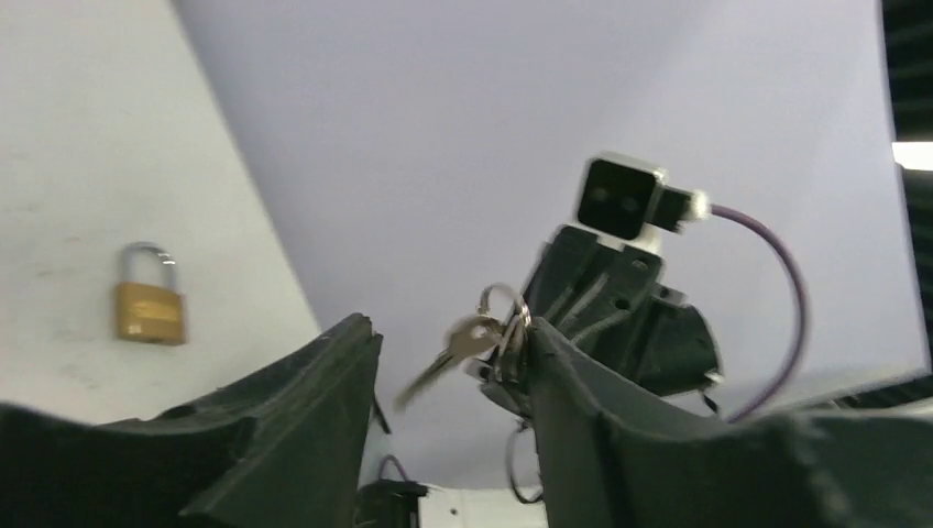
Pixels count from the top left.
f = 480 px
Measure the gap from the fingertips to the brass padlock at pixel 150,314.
39.0 cm
